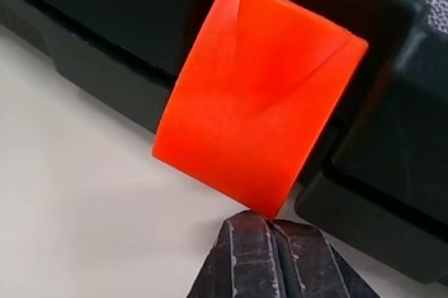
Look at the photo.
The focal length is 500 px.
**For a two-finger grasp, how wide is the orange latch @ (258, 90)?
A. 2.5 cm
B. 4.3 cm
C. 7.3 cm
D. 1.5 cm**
A

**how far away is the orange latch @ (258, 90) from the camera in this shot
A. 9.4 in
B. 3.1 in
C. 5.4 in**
B

